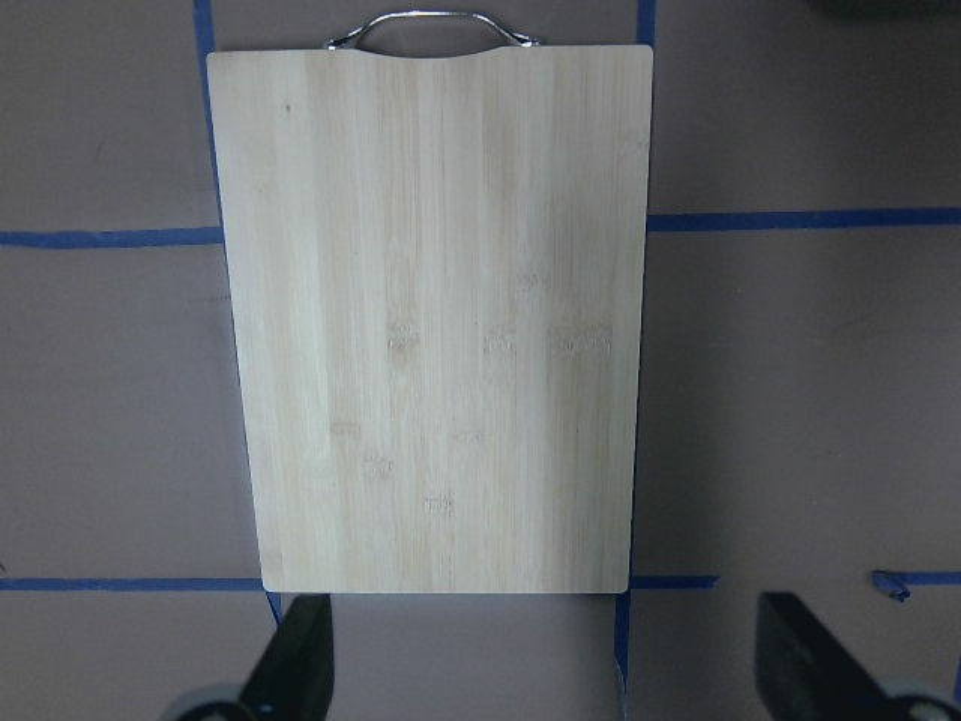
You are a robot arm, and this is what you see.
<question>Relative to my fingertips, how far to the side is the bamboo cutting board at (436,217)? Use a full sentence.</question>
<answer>The TCP must translate sideways to align with the bamboo cutting board at (436,217), by 1.6 in to the left.</answer>
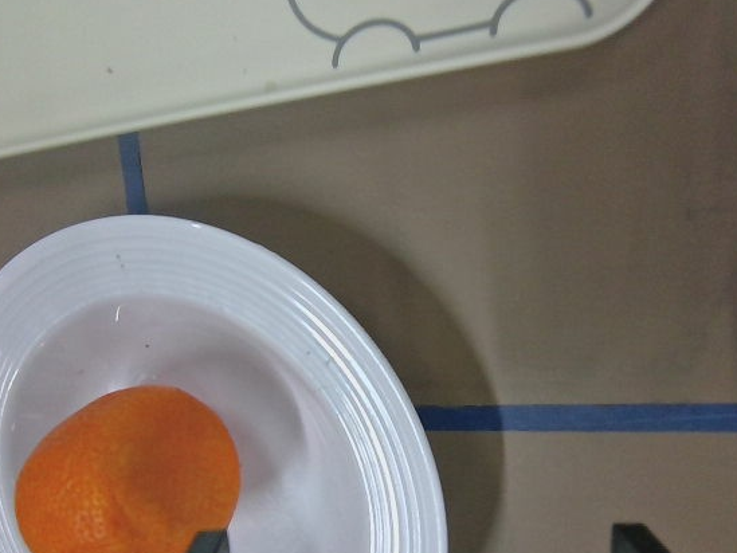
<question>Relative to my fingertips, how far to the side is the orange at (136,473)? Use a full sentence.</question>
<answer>The TCP must translate sideways to align with the orange at (136,473), by 3.5 in to the left.</answer>
